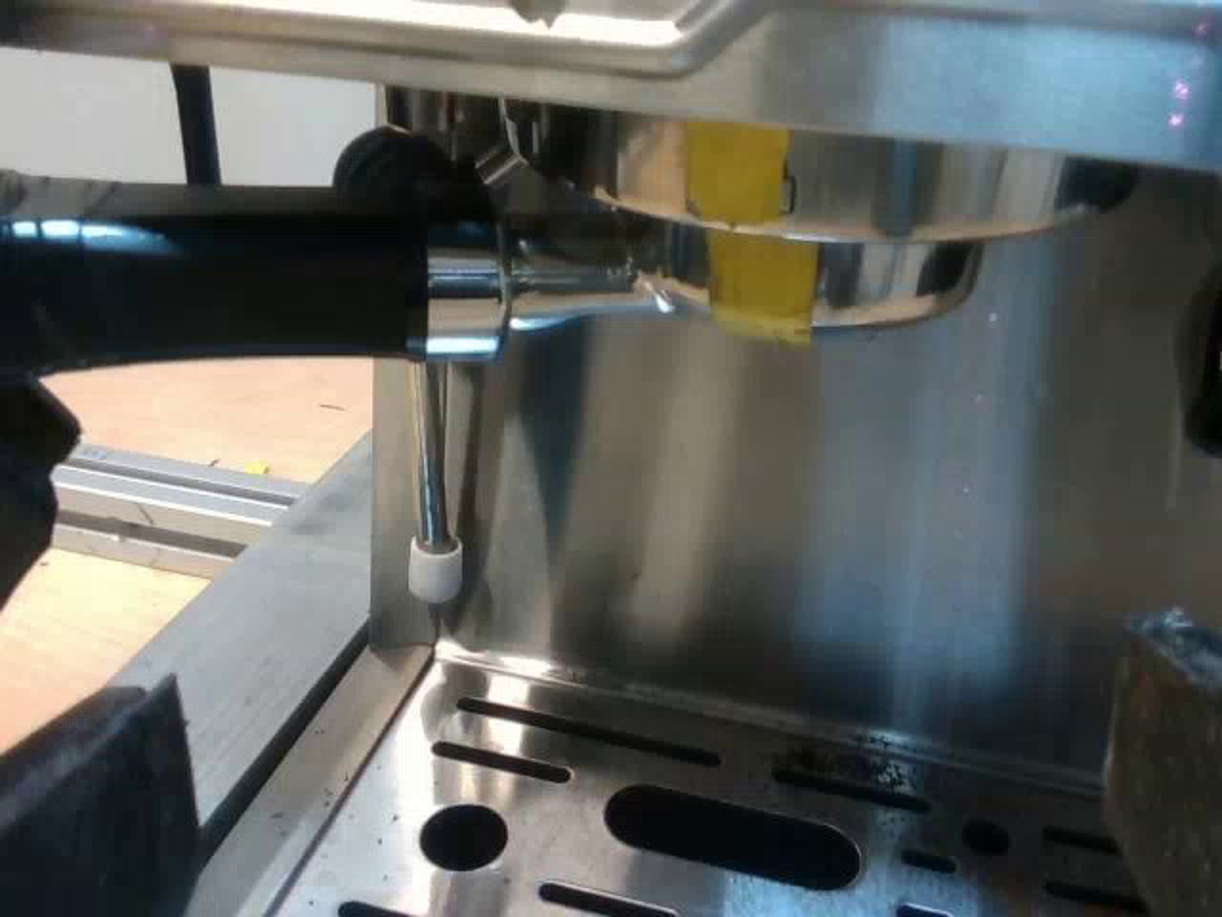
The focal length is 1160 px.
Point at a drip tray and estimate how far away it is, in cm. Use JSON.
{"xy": [510, 793], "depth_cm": 26.9}
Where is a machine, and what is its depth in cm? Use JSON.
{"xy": [722, 574], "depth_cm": 28.6}
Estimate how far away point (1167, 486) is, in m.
0.247
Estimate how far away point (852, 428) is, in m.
0.262
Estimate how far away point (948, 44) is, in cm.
11.2
